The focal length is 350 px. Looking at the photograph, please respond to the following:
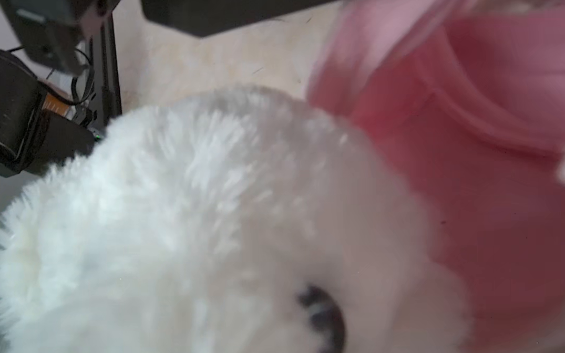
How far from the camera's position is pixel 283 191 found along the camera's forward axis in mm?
67

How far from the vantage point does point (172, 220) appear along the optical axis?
0.194 feet

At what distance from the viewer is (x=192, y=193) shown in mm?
63

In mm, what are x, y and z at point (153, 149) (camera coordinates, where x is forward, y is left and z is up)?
(70, 27, 5)

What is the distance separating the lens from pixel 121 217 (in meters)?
0.063

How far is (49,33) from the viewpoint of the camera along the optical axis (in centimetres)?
7.1

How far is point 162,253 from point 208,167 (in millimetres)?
18

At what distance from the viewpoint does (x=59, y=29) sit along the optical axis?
0.070 metres

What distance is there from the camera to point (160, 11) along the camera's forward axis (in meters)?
0.090

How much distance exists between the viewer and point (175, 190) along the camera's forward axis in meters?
0.064

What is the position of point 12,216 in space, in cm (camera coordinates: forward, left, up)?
(7.6, 6.7, -0.9)

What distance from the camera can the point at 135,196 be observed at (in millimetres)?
65

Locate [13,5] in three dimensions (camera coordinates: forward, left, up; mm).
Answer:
(66, 56, 34)
